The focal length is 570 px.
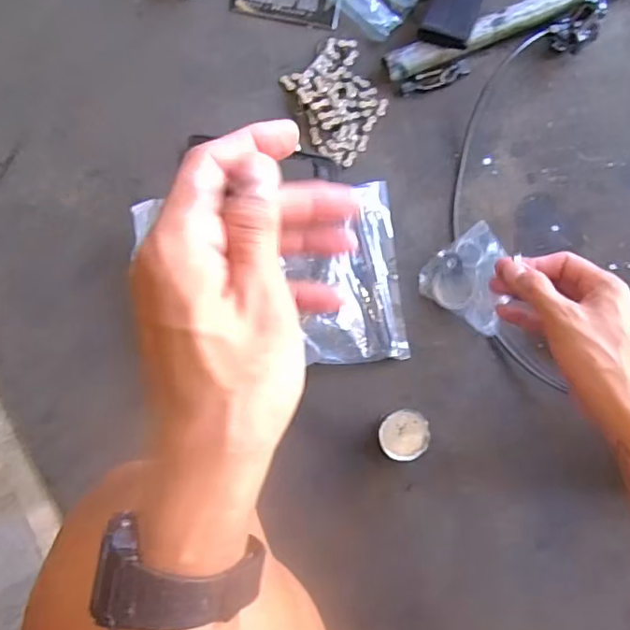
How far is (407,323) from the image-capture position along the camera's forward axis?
25.86 inches

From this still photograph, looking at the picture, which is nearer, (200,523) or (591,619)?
(200,523)

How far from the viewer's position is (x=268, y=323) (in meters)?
0.219

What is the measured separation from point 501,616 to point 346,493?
21.5cm

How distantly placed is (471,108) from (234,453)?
596mm

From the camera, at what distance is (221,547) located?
217 millimetres

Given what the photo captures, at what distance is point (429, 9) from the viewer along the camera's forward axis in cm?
66.5

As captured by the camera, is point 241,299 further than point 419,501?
No

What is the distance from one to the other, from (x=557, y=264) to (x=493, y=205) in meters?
0.259

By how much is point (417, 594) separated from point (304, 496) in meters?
0.165

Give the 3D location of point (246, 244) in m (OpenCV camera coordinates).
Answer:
(-0.027, -0.028, 0.229)

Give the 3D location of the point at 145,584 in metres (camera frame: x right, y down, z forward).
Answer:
(-0.060, 0.096, 0.208)

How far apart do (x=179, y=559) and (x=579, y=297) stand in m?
0.337

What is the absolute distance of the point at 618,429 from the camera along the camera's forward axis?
0.361 m

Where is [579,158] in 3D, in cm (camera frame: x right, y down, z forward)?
(32.8, -19.4, 68.4)

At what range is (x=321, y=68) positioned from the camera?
685mm

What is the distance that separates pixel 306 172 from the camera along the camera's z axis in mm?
660

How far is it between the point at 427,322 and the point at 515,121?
274 millimetres

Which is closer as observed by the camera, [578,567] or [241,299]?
[241,299]

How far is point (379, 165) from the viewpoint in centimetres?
68.4

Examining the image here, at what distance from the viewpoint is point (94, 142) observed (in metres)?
0.702
